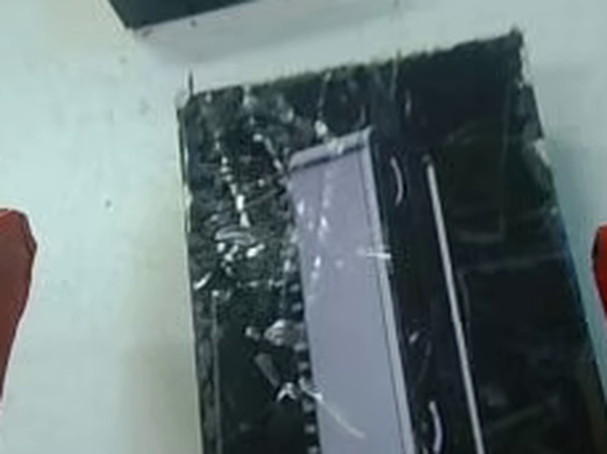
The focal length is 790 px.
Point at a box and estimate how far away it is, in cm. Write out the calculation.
Position in the image: (399, 267)
Edge pixels: (196, 335), (570, 265)
Apparent span = sqrt((570 - 196)^2 + (335 - 265)^2) = 380 px
Physical span ≈ 5.5 cm
Distance = focal length * physical span / apparent span = 790 * 5.5 / 380 = 11.4 cm
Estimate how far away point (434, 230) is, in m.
0.115
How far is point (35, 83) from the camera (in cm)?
16.0
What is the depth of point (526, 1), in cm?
14.5
